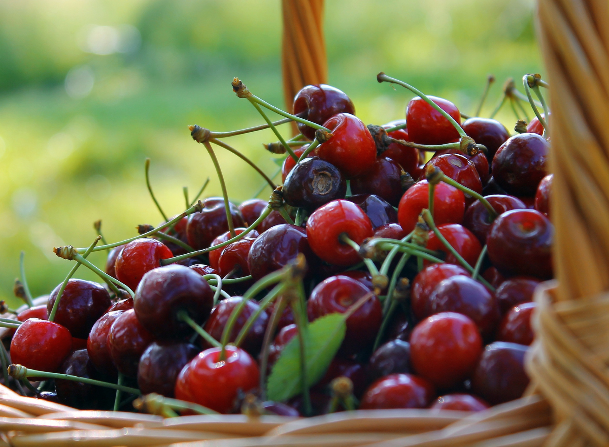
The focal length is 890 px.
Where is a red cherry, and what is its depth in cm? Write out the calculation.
Pixel: (398, 393)
Endpoints: (362, 397), (433, 388)
Size in pixels = √((433 − 362)² + (397 − 388)²) = 72 px
Physical size ≈ 2.0 cm
Depth = focal length × physical size / size in pixels = 890 × 2.0 / 72 = 24.7 cm
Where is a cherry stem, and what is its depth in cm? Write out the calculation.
Pixel: (222, 186)
Endpoints: (207, 141), (234, 235)
Size in pixels = √((234 − 207)² + (235 − 141)²) = 98 px
Physical size ≈ 3.7 cm
Depth = focal length × physical size / size in pixels = 890 × 3.7 / 98 = 33.6 cm
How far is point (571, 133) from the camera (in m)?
0.223
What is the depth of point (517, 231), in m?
0.275
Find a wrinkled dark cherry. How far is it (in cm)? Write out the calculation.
Pixel: (172, 300)
Endpoints: (136, 315), (209, 286)
Size in pixels = √((209 − 136)² + (315 − 286)²) = 79 px
Physical size ≈ 2.5 cm
Depth = focal length × physical size / size in pixels = 890 × 2.5 / 79 = 28.2 cm
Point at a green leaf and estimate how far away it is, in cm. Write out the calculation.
Pixel: (315, 357)
Endpoints: (270, 399), (344, 315)
Size in pixels = √((344 − 270)² + (399 − 315)²) = 112 px
Physical size ≈ 3.3 cm
Depth = focal length × physical size / size in pixels = 890 × 3.3 / 112 = 26.2 cm
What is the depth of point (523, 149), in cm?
31.3
